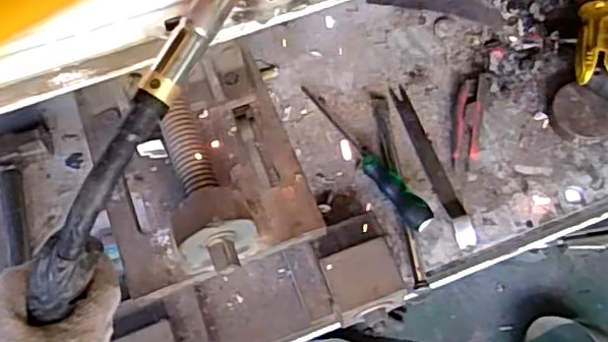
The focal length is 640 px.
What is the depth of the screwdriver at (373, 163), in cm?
82.0
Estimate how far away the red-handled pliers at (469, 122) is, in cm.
83.9
